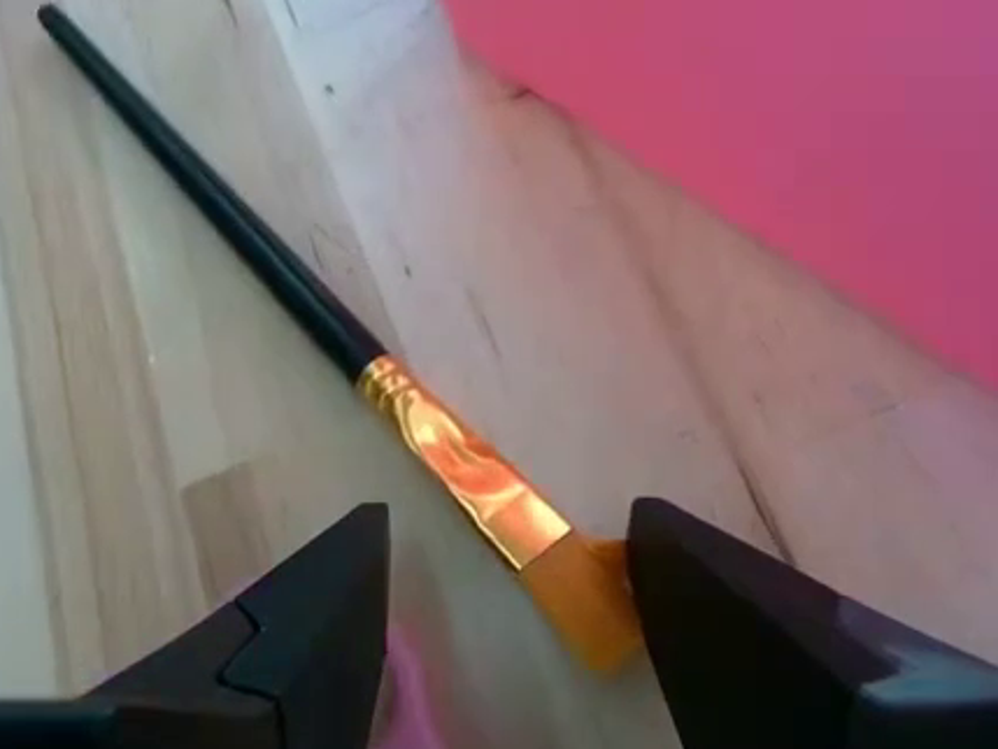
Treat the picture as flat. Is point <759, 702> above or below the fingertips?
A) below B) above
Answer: A)
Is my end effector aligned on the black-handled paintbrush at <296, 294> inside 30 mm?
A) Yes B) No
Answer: B)
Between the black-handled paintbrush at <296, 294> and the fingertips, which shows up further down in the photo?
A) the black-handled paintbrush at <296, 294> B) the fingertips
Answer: B)
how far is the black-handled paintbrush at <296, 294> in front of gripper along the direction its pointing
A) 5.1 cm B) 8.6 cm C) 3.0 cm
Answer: C)
